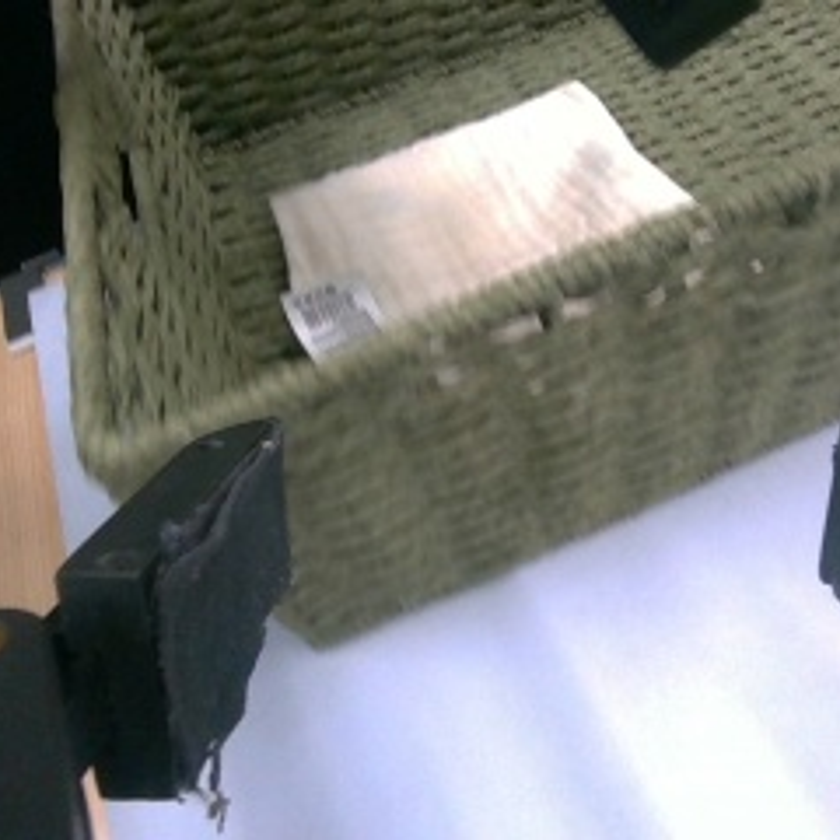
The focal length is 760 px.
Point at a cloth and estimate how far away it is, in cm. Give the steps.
Pixel: (470, 194)
Opposite edges: (291, 282), (629, 138)
Span in pixels = sqrt((629 - 291)^2 + (282 - 138)^2) = 367 px
Actual span: about 13.5 cm
Distance = focal length * actual span / span in pixels = 760 * 13.5 / 367 = 28.0 cm
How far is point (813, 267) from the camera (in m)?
0.167
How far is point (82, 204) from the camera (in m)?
0.175
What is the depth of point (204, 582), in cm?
7.3
